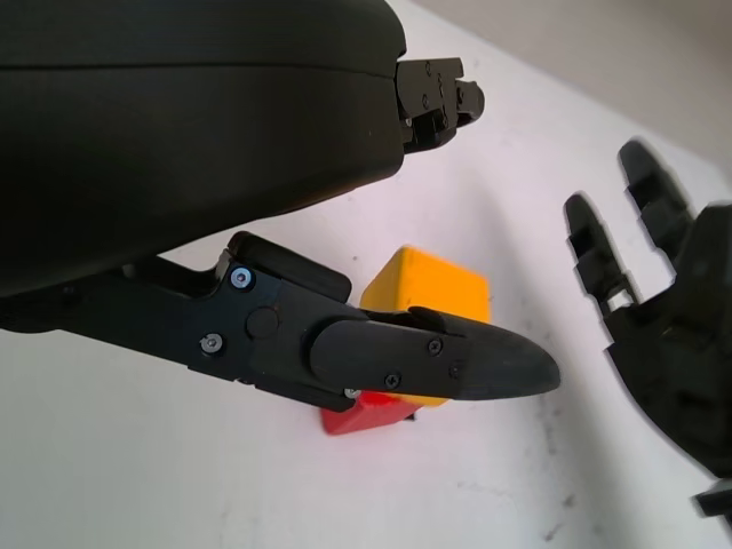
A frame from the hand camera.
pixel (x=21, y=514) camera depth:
169 millimeters.
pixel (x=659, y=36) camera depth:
538 millimeters.
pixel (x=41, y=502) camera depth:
173 millimeters.
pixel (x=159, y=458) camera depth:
197 millimeters.
